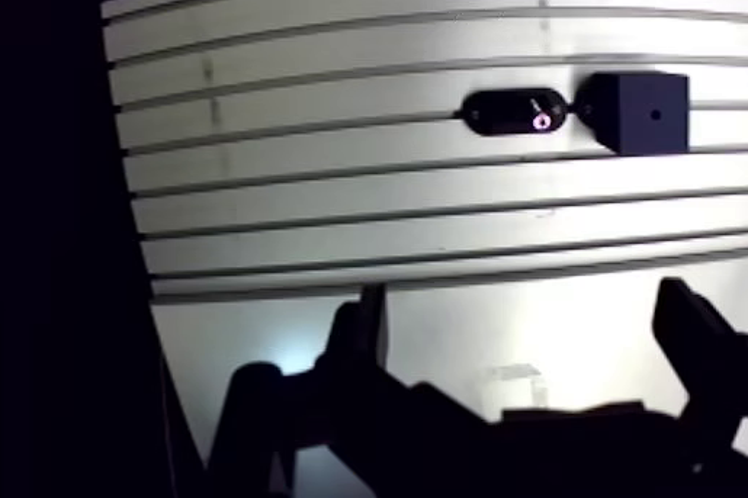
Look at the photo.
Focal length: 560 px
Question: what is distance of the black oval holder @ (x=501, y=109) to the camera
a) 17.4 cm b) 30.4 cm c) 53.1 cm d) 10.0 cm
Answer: c)

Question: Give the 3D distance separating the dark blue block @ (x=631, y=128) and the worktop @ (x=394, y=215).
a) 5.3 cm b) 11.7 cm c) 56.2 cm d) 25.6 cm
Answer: d)

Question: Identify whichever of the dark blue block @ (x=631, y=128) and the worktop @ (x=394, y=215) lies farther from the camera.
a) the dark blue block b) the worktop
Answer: b)

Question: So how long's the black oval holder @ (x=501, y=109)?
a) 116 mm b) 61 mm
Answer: a)

